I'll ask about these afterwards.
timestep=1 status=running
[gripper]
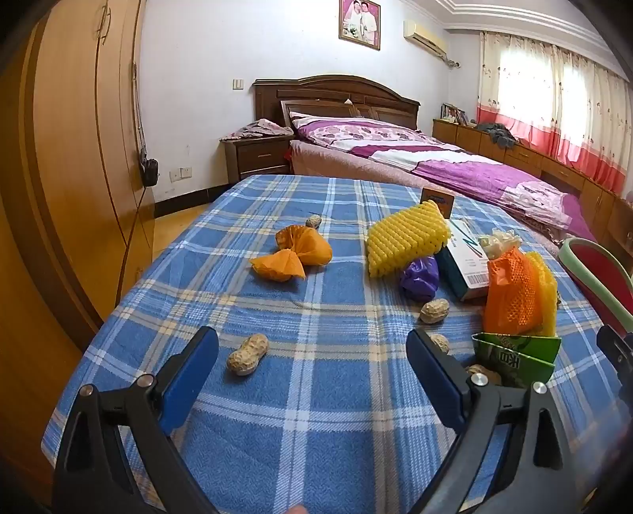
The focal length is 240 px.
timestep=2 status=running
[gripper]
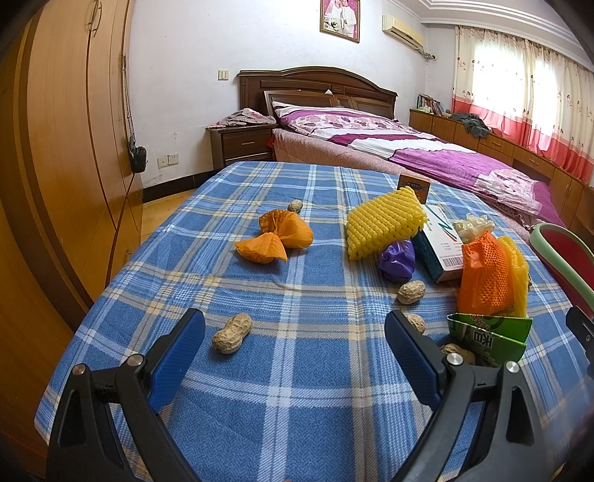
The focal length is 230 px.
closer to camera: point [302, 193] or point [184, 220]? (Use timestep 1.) Point [302, 193].
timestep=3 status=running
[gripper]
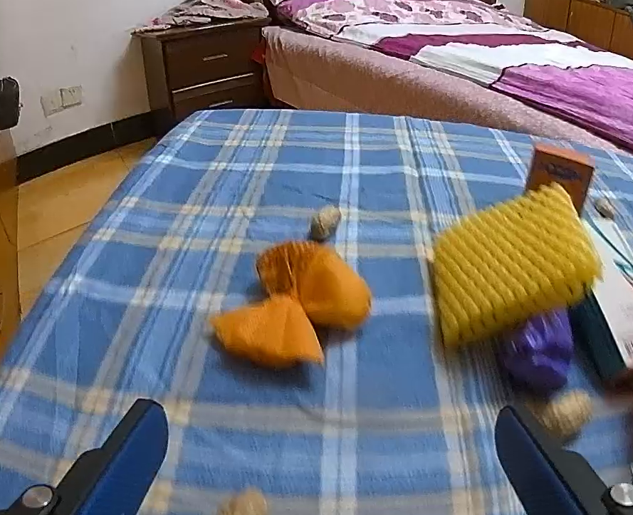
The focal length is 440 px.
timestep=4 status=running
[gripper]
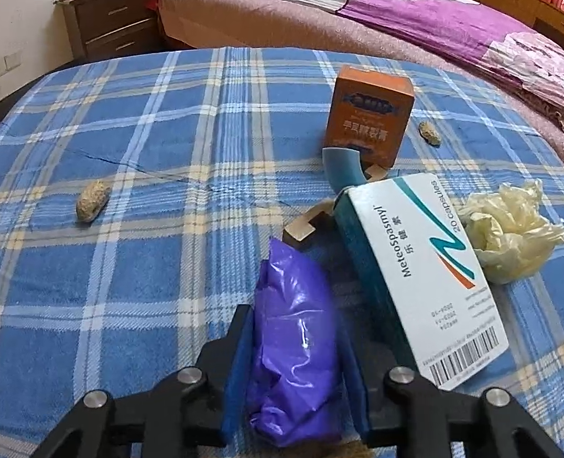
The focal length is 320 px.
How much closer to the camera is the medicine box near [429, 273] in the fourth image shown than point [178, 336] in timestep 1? 1.4 inches.
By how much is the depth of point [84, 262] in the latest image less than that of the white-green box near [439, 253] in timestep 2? 1.9 inches.
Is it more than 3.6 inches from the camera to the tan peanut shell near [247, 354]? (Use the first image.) Yes.
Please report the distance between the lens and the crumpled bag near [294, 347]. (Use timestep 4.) 4.0 inches.
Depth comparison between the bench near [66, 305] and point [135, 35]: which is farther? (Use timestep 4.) Point [135, 35].
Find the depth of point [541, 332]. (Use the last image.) 5.0 inches.
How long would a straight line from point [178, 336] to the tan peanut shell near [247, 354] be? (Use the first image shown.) 2.5 inches.
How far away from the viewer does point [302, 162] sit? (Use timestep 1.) 60.9 inches.
